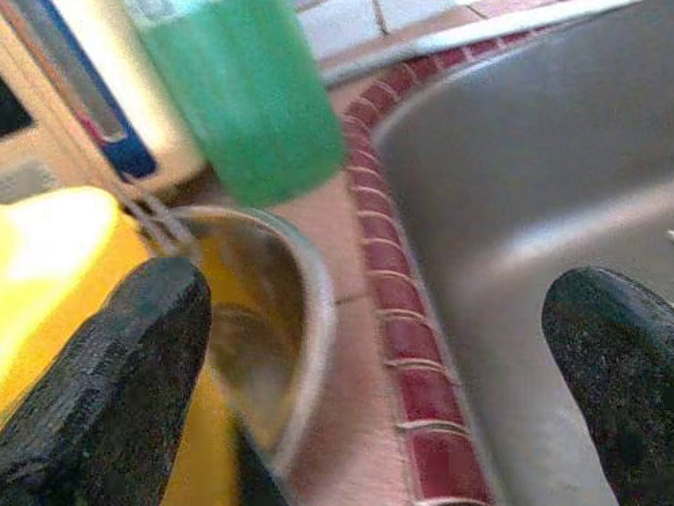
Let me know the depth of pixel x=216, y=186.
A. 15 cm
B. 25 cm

B. 25 cm

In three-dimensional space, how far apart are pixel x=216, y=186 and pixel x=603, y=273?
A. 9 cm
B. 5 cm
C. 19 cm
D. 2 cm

C. 19 cm

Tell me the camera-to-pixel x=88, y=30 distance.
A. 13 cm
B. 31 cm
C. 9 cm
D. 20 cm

D. 20 cm

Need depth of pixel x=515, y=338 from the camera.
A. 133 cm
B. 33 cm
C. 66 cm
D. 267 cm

B. 33 cm

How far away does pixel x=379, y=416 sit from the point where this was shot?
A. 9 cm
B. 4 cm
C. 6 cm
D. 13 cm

D. 13 cm

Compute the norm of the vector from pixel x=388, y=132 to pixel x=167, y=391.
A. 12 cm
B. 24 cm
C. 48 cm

B. 24 cm

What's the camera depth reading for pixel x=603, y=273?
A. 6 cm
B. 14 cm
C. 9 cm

C. 9 cm

